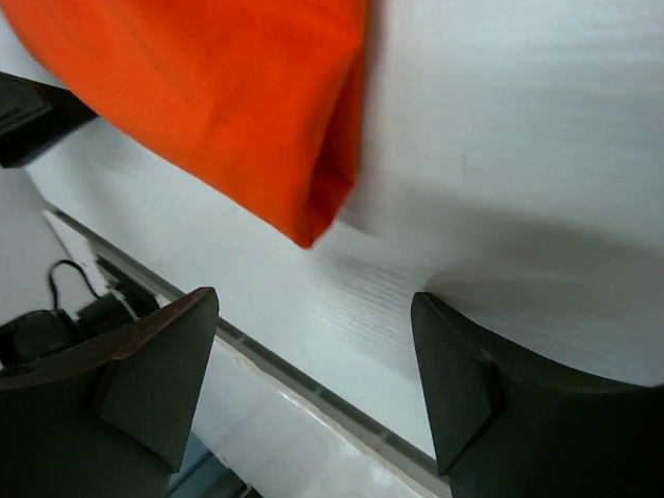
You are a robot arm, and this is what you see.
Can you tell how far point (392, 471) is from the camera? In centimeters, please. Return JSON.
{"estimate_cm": 24}

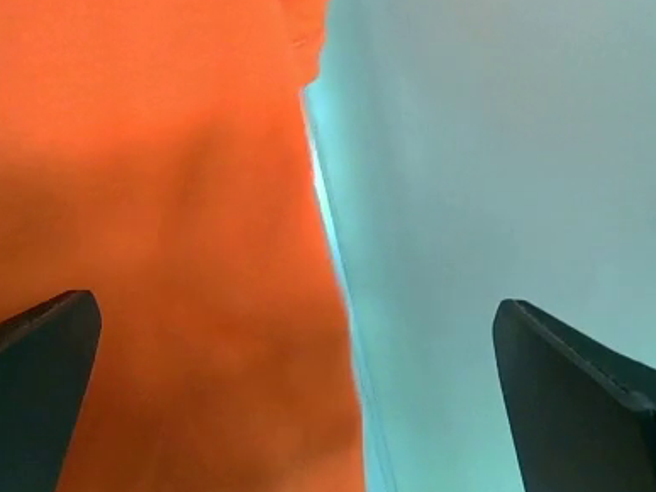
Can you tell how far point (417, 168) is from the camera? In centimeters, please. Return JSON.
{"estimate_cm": 23}

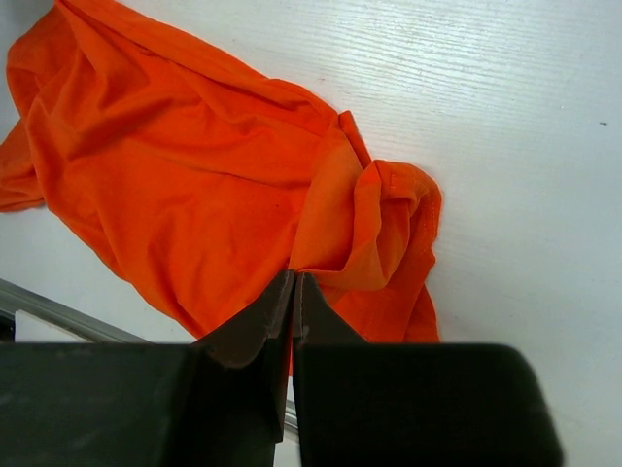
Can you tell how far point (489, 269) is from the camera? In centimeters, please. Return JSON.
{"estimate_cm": 29}

